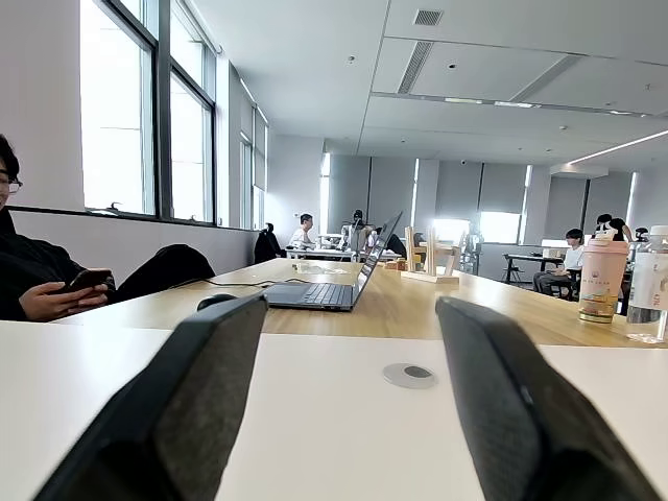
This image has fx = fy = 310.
How far away does the point at (406,378) sit from the point where this was shot? Use centimeters. No need to be exact. The point at (406,378) sits 31 centimeters from the camera.
Which is nearer in depth, the point at (373,483) or the point at (562,309)? Between the point at (562,309) and the point at (373,483), the nearer to the camera turns out to be the point at (373,483).
Depth check: which is nearer the camera, the point at (138,304) or the point at (458,289)? For the point at (138,304) versus the point at (458,289), closer to the camera is the point at (138,304).
I'd like the distance from the camera to the point at (383,382). Use centimeters. No need to be exact. Looking through the camera, the point at (383,382) is about 29 centimeters away.
What's the distance from my viewpoint to the point at (245,325)? Use centimeters. No need to be exact. From the lens, the point at (245,325) is about 9 centimeters away.
